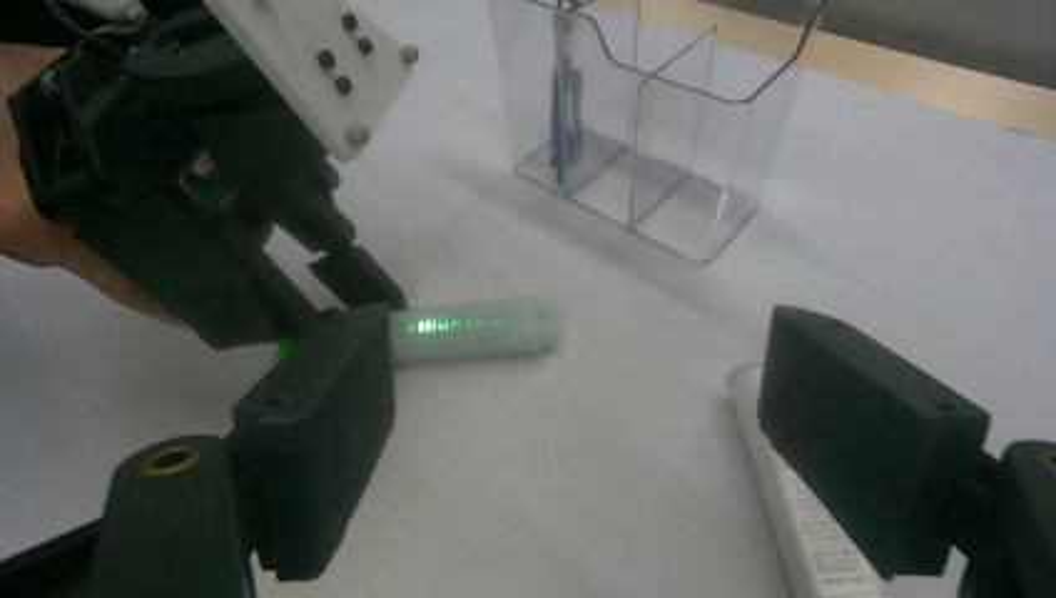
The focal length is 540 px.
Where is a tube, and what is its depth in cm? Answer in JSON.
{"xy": [798, 512], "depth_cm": 16.3}
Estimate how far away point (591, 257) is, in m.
0.267
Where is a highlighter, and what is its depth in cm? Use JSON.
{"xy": [481, 330], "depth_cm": 23.0}
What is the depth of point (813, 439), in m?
0.085
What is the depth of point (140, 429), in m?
0.226
